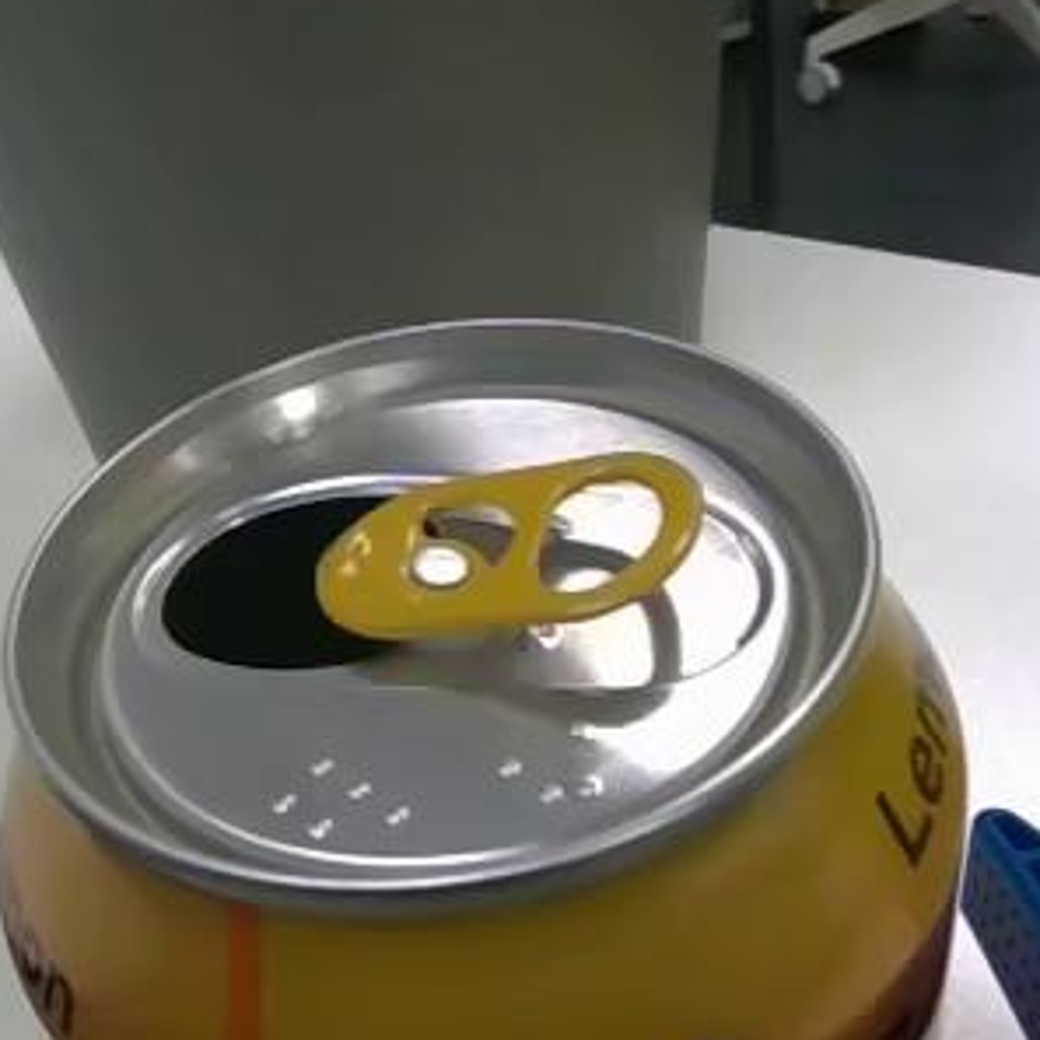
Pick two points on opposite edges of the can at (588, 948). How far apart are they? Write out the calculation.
Physical size ≈ 5.9 cm
Opposite edges: (12, 948), (947, 948)
Size in the image = 947 − 12 = 935 px
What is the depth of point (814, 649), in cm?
8.0
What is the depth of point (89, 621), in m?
0.093
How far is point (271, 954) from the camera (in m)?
0.074
